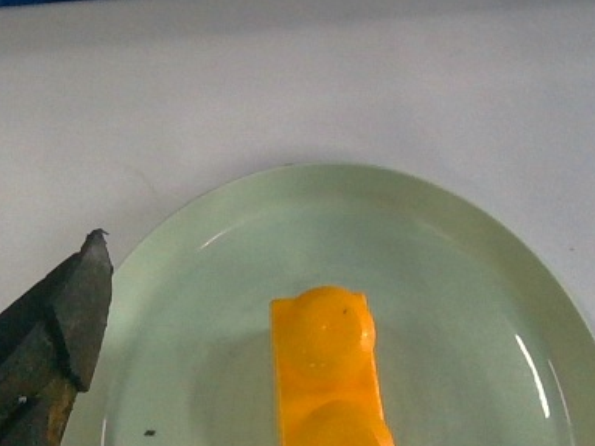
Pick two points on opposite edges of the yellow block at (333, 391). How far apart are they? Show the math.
True size ≈ 2.8 cm
Edge pixels: (275, 398), (380, 387)
Size in the image = √((380 − 275)² + (398 − 387)²) = 106 px
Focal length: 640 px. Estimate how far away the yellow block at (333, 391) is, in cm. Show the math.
Depth = focal length × true size ÷ size in the image = 640 × 2.8 ÷ 106 = 16.9 cm
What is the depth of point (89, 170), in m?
0.265
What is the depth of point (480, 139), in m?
0.290
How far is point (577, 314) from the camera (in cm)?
22.4
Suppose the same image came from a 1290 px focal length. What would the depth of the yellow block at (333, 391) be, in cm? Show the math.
Depth = focal length × true size ÷ size in the image = 1290 × 2.8 ÷ 106 = 34.1 cm
